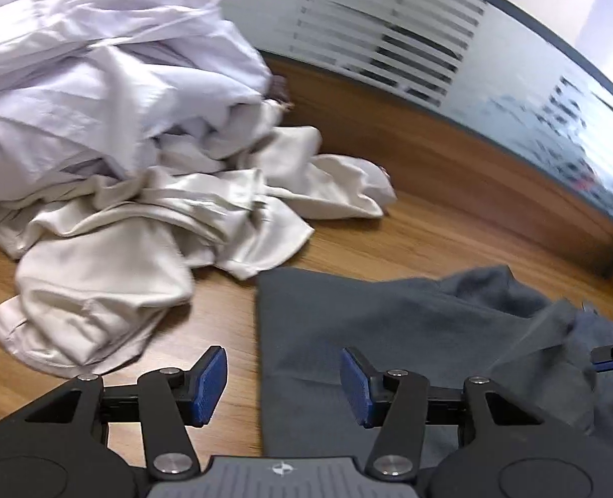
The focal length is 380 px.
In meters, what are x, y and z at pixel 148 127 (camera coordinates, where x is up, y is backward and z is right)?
(0.113, -0.312, -0.143)

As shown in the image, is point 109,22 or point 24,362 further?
point 109,22

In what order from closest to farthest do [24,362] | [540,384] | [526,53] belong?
1. [24,362]
2. [540,384]
3. [526,53]

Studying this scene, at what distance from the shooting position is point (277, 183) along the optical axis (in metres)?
0.43

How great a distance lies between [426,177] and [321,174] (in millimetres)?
189

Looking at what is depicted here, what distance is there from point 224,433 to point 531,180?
612mm

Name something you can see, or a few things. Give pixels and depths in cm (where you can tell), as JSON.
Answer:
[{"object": "dark grey garment", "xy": [394, 320], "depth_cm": 33.9}, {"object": "frosted glass partition", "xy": [394, 28]}]

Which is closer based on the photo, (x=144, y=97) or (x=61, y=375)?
(x=61, y=375)

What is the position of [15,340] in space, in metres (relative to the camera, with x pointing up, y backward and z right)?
(-0.069, -0.220, -0.223)

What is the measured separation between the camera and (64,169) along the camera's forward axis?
0.27 metres

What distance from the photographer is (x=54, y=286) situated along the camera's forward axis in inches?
9.62

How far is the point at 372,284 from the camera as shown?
0.36 meters

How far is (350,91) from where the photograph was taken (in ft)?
1.67

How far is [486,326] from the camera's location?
387 mm

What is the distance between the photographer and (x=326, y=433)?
0.810 ft

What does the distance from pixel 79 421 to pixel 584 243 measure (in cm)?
85.5

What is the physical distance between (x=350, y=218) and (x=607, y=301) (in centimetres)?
61.3

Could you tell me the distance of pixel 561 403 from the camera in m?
0.34
